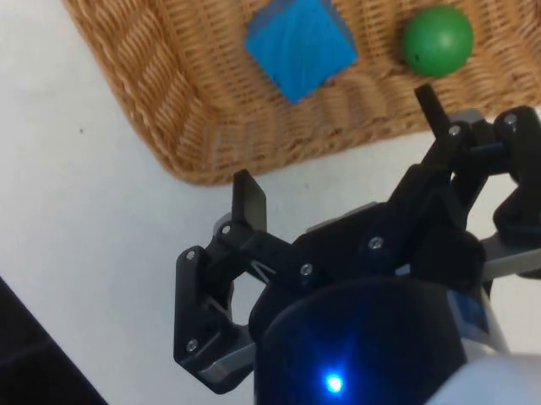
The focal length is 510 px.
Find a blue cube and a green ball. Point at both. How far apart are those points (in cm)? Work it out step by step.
Blue cube: at (300, 47), depth ≈ 30.2 cm
Green ball: at (437, 40), depth ≈ 31.3 cm
Offset across the image ≈ 8.4 cm
Depth offset = 31.3 - 30.2 = 1.1 cm
Straight-line distance = √(offset across the image² + depth offset²) = √(8.4² + 1.1²) = 8.5 cm
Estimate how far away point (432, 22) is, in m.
0.317
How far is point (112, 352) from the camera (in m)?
0.574
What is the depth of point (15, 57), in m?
0.385
